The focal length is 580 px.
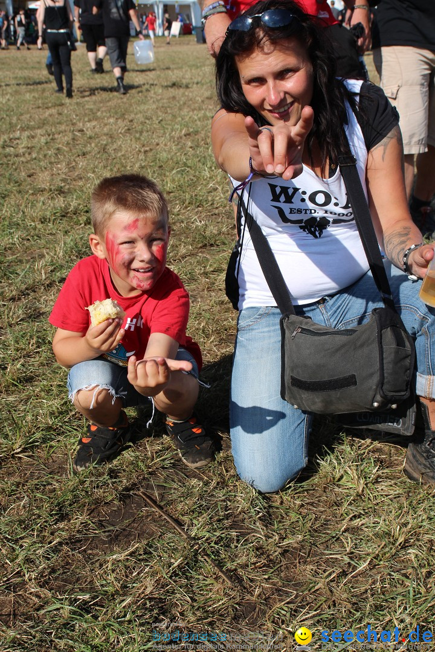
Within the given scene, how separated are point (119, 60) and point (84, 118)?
285 centimetres

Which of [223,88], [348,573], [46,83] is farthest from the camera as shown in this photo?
[46,83]

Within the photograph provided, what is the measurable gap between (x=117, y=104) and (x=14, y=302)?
699 centimetres

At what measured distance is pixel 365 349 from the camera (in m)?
2.12

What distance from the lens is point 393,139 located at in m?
2.36

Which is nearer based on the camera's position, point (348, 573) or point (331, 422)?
point (348, 573)

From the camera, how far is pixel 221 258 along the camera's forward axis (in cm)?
414

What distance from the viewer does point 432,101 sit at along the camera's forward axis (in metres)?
4.20

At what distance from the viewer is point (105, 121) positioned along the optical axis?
835 cm

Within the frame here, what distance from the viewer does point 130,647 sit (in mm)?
1755

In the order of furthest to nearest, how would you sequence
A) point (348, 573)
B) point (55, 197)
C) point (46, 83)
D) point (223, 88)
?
point (46, 83) → point (55, 197) → point (223, 88) → point (348, 573)

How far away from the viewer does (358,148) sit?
2344mm

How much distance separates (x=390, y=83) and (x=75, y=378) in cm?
317

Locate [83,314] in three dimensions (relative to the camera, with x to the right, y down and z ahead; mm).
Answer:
(-541, -45, 2348)

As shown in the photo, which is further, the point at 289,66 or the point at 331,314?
the point at 331,314

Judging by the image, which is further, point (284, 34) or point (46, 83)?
point (46, 83)

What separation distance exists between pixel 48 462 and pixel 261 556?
1029 mm

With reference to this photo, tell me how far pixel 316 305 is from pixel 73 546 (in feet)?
4.55

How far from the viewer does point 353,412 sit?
2178 mm

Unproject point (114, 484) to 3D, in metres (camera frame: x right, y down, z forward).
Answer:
(-0.42, 0.65, 2.38)

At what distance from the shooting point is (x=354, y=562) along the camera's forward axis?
200cm

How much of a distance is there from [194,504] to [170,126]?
645 cm

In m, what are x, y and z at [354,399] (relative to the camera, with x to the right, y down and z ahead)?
(0.50, 0.27, 2.13)
